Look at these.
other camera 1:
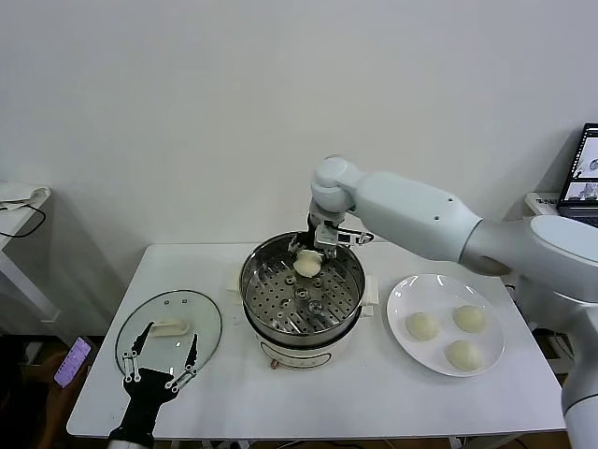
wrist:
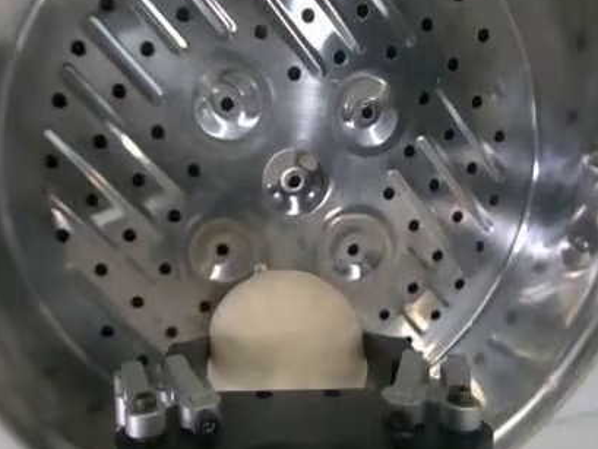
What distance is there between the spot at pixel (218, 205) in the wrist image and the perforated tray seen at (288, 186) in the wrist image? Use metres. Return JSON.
{"estimate_m": 0.037}

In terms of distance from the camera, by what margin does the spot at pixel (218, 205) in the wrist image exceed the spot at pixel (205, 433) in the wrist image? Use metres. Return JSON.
{"estimate_m": 0.097}

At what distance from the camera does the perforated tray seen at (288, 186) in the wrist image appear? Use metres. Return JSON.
{"estimate_m": 0.246}

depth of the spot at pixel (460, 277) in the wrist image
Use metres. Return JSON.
{"estimate_m": 0.281}

